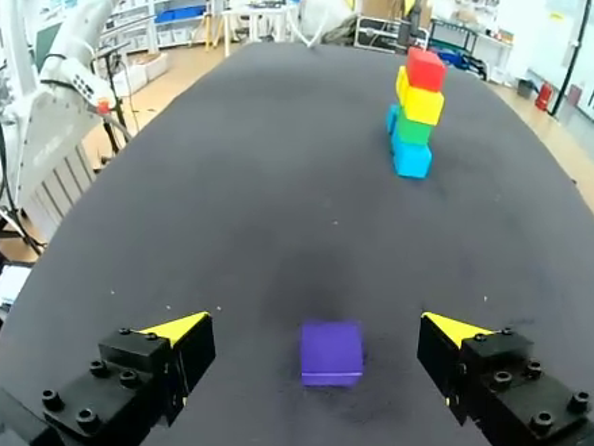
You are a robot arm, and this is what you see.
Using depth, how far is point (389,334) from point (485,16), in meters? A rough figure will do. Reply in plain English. The distance from point (389,334) to point (485,16) is 5.01 meters.
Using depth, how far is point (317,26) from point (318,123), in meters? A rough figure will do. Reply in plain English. The distance from point (317,26) to point (318,123) is 4.03 meters.
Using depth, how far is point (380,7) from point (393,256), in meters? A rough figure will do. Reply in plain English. The distance from point (380,7) to point (393,256) is 4.01 meters.
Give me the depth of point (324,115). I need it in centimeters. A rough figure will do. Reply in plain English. From where the picture was taken, point (324,115) is about 37 centimeters away.
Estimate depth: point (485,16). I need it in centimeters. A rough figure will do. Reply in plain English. The estimated depth of point (485,16) from the camera is 280 centimeters.
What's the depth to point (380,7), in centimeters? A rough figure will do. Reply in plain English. Looking through the camera, point (380,7) is about 284 centimeters away.
